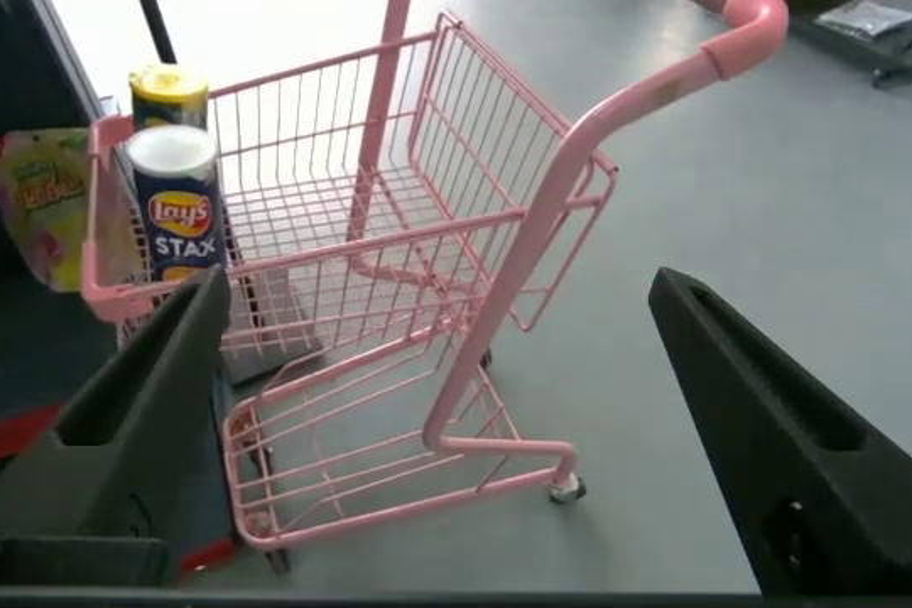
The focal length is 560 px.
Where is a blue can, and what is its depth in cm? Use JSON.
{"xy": [169, 151], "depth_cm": 42.4}
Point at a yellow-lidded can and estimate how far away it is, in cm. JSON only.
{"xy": [169, 90], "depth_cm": 49.2}
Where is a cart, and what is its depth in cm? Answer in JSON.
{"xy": [372, 433], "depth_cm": 117.4}
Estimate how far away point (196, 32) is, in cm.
222.0
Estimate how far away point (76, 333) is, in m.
0.692
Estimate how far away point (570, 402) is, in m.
1.235
